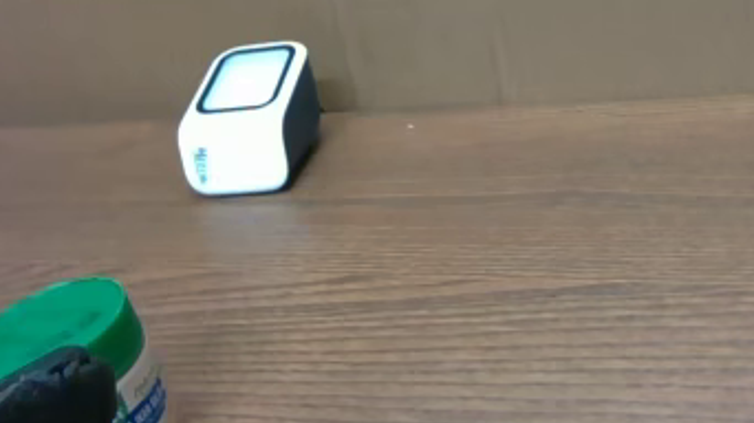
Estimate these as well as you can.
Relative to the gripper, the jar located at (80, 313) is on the left.
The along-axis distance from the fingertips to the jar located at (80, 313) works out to 17.6 centimeters.
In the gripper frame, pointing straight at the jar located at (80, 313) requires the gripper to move down.
